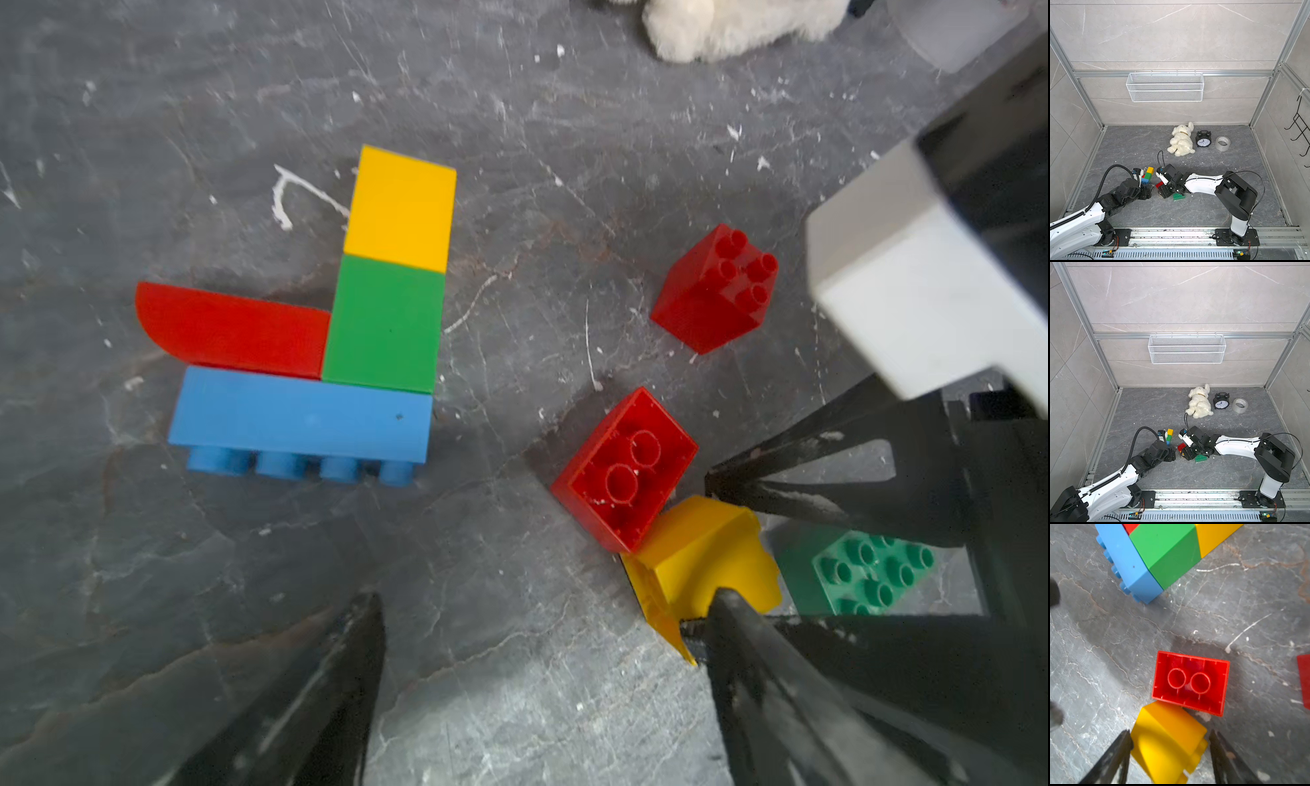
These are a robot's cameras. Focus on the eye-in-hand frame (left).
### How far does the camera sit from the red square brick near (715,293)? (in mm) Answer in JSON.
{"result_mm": 177}

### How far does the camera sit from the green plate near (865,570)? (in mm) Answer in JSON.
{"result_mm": 186}

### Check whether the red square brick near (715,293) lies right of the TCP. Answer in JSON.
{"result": true}

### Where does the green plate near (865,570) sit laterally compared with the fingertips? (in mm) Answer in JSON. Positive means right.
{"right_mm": 135}

